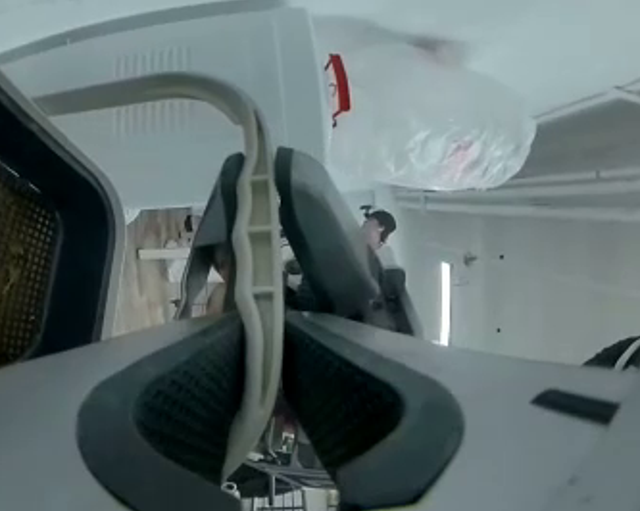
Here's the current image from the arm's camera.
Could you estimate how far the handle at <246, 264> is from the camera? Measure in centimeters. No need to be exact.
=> The depth is 10 cm.
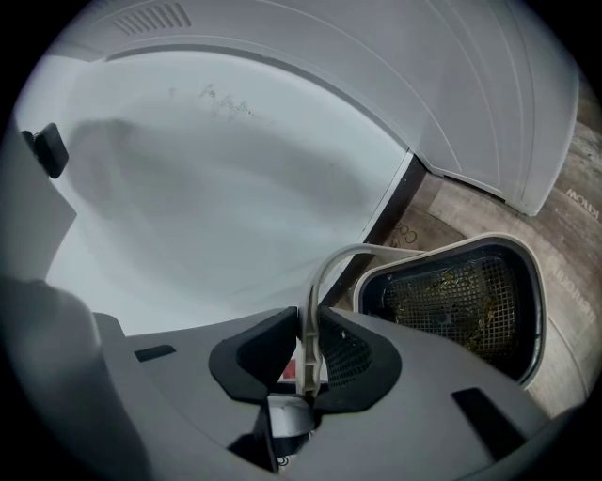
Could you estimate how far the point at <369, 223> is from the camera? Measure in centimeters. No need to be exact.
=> The depth is 34 cm.
